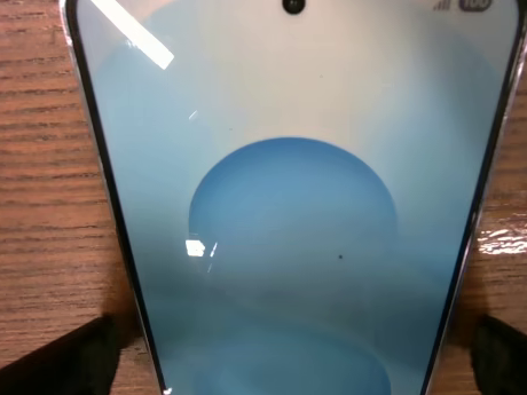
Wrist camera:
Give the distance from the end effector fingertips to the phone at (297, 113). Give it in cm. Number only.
5.7

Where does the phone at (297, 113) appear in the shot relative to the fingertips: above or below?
above

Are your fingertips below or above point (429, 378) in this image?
above

